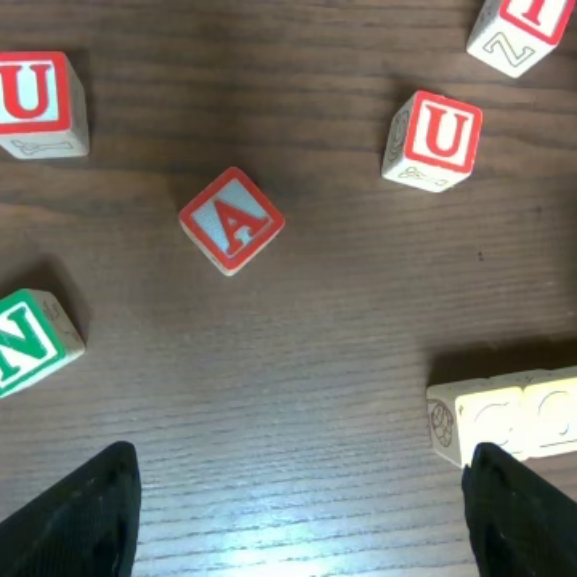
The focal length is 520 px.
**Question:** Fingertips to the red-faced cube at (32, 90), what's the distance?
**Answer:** The gap is 16.8 cm.

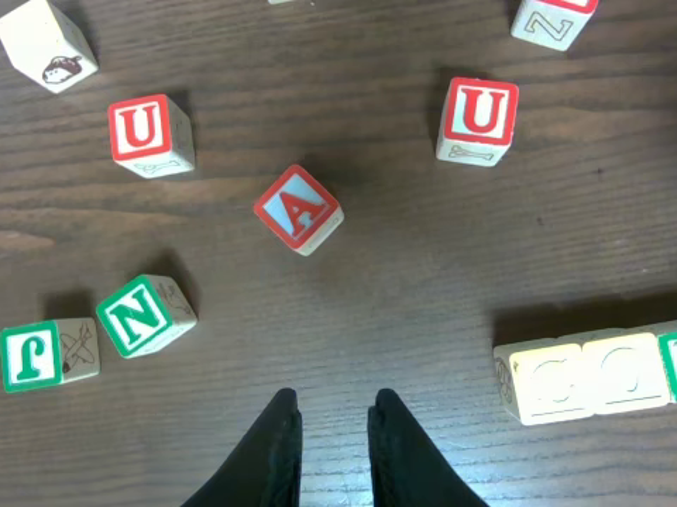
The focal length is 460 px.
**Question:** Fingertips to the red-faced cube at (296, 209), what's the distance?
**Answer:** The gap is 12.5 cm.

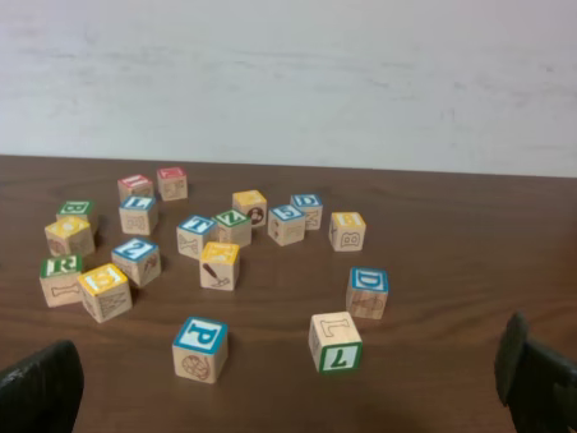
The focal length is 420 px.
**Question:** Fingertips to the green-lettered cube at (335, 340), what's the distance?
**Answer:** The gap is 19.9 cm.

